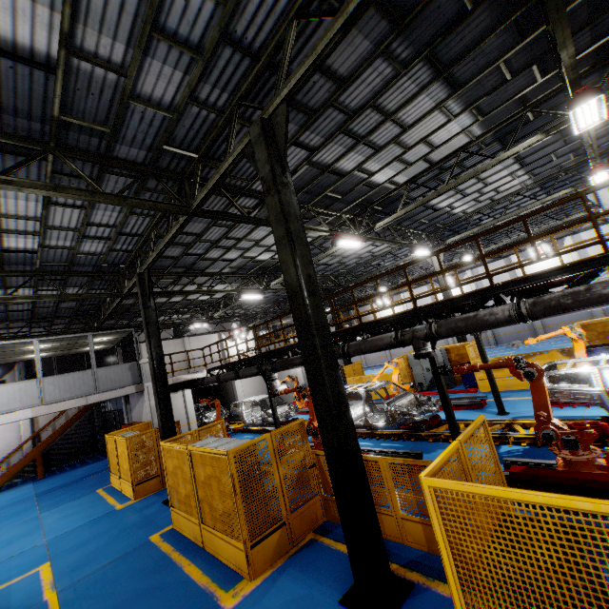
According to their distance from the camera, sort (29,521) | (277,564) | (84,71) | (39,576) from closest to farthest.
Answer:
(84,71) → (277,564) → (39,576) → (29,521)

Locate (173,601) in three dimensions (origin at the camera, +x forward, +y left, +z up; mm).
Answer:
(5430, 2333, -5302)

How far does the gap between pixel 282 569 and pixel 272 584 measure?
0.35 meters

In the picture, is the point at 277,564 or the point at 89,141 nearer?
the point at 277,564

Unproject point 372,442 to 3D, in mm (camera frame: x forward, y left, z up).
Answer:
(11117, -2484, -5055)

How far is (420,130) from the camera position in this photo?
892 centimetres

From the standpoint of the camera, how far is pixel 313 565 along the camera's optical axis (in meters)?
5.48

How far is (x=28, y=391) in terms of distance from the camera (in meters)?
13.1

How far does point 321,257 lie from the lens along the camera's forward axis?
15125 mm

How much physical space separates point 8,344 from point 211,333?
19.0 meters

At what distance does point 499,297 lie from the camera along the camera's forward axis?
718 centimetres

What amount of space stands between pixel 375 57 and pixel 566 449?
8.40 m

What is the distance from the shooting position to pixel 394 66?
21.2 ft

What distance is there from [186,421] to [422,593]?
1901cm

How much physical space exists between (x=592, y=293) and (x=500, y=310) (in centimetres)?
153

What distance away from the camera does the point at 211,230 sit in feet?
39.2

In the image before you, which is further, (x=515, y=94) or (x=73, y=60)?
(x=515, y=94)

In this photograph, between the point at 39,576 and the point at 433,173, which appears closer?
the point at 39,576

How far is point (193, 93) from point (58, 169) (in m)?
3.86

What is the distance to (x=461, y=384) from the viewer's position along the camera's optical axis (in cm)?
1695

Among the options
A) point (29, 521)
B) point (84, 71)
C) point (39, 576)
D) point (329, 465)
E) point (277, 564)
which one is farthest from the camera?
point (29, 521)

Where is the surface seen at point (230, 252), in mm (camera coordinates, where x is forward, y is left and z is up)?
(14602, 3536, 2487)

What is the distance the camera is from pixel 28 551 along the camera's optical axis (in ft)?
29.5
